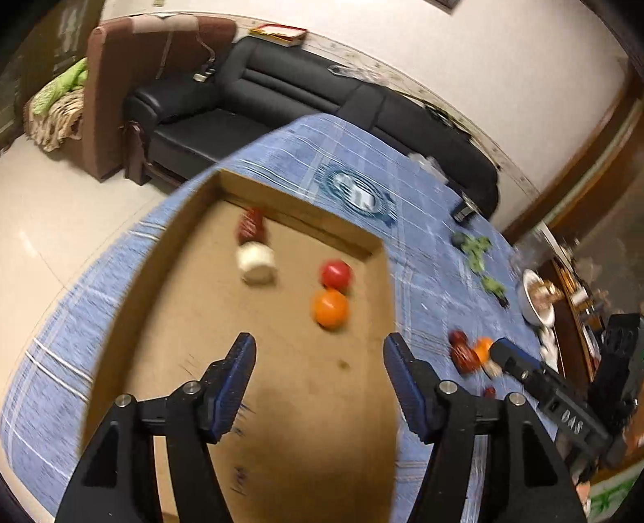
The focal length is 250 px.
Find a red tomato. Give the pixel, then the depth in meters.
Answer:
(336, 274), 0.235 meters

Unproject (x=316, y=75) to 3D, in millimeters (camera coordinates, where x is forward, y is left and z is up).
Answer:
(1054, 29, 981)

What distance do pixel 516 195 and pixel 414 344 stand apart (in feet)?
5.71

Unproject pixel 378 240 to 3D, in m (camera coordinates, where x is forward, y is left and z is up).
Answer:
(0.278, -0.063, 0.024)

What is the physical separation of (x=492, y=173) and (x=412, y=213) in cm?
116.7

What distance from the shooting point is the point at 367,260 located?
0.30 m

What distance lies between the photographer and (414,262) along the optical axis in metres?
0.35

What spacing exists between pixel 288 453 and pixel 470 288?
1.276 feet

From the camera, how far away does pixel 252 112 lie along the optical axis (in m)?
1.16

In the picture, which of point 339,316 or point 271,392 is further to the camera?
point 339,316

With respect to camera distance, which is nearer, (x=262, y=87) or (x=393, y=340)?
(x=393, y=340)

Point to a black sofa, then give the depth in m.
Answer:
[281,95], 1.130 m

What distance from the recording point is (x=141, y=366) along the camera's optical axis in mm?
130

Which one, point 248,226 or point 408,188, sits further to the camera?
point 408,188

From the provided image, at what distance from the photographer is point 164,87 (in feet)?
2.75

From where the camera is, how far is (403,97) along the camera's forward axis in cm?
112.1

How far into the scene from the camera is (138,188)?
1.09 m

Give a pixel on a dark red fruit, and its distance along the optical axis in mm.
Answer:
(251, 225), 217 mm

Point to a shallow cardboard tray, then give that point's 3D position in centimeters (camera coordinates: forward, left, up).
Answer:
(191,250), at (20.1, 11.5, 1.1)

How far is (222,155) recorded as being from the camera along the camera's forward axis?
2.997 ft

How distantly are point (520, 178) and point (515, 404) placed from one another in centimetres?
184.7

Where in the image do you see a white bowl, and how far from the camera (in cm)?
(534, 299), 43.7 cm
